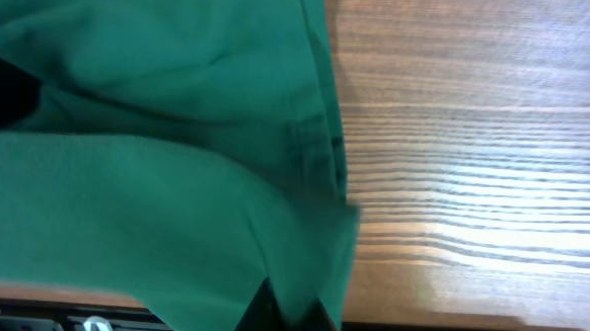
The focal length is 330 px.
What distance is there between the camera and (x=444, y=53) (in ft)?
0.729

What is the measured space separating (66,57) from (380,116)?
0.769 ft

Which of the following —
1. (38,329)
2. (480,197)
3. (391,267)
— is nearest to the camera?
(480,197)

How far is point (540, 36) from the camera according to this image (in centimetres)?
21.3

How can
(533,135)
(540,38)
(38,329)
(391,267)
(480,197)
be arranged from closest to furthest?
(540,38), (533,135), (480,197), (391,267), (38,329)

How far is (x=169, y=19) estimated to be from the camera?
21.8 cm

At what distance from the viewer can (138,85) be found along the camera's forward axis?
0.789 feet

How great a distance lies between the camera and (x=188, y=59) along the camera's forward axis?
0.229 metres

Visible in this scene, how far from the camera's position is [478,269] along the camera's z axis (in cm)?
29.7

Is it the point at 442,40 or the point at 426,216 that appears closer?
the point at 442,40

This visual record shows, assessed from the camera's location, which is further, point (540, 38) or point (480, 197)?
point (480, 197)

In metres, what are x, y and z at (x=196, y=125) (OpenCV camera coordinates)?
(-0.074, -0.031, 0.248)

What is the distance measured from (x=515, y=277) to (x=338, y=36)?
266 mm

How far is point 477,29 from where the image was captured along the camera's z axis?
21.4 centimetres

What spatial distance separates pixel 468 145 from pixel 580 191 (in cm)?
9.8

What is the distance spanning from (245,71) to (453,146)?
164mm

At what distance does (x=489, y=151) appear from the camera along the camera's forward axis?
0.816ft

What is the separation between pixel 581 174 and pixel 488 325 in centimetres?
17.3

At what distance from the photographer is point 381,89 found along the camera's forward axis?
237 mm

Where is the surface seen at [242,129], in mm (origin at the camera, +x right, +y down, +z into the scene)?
(-39, -27, 248)

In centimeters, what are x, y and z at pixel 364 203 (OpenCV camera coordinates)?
(5.9, 3.3, 27.9)

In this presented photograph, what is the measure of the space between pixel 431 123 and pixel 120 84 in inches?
9.13

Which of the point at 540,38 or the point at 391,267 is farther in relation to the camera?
the point at 391,267
